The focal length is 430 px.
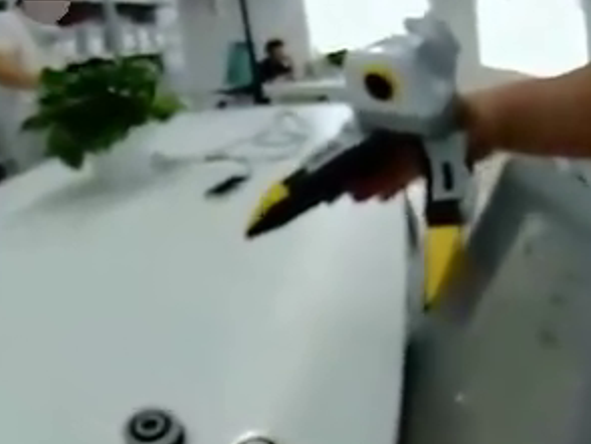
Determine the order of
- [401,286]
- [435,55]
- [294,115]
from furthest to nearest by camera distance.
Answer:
[294,115] > [401,286] > [435,55]

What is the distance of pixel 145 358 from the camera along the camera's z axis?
357 millimetres

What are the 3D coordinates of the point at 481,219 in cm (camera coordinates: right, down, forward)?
(15.9, -0.7, 34.0)

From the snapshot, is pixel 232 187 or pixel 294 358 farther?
pixel 232 187

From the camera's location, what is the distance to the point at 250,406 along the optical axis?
0.994 feet

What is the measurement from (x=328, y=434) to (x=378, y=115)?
0.229 m

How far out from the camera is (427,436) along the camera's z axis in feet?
0.990

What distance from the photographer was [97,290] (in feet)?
1.554

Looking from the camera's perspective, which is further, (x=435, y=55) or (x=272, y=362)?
(x=272, y=362)

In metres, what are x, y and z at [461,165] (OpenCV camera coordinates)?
(0.121, -0.043, 0.293)

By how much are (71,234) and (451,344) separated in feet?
2.007

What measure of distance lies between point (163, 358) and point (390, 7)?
17.538ft

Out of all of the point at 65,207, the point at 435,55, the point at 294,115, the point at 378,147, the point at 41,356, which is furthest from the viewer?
the point at 294,115

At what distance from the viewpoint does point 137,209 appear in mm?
740

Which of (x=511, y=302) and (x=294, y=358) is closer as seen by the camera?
(x=511, y=302)

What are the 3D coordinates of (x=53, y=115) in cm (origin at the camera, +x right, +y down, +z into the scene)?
(-48.4, -24.2, 77.2)

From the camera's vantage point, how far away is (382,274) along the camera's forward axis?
48.9cm

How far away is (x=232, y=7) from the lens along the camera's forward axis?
15.768 feet

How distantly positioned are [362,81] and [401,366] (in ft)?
0.745

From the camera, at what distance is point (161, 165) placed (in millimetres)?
1050

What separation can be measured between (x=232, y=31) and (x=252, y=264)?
5.044 m

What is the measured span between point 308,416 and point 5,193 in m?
1.121

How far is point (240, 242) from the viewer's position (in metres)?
0.581
